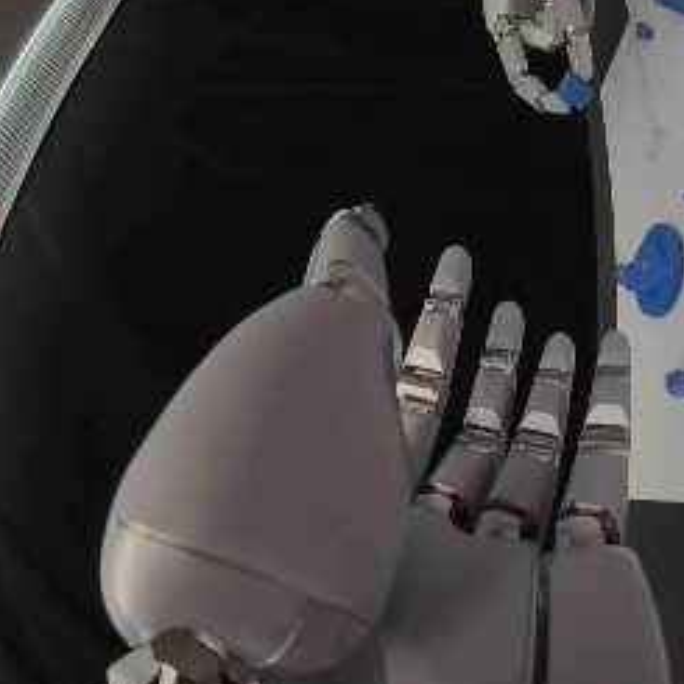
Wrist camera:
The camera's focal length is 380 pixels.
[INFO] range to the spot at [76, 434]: 71.9 centimetres
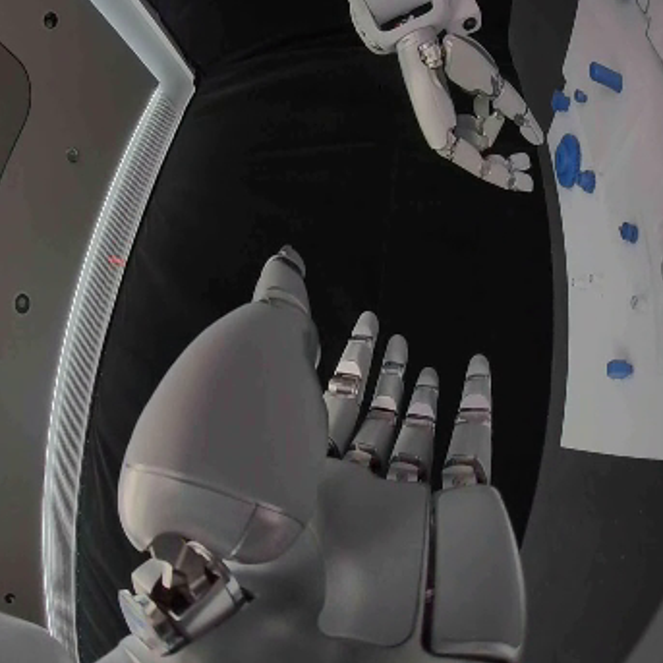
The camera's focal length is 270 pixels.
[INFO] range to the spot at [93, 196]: 83.5 centimetres
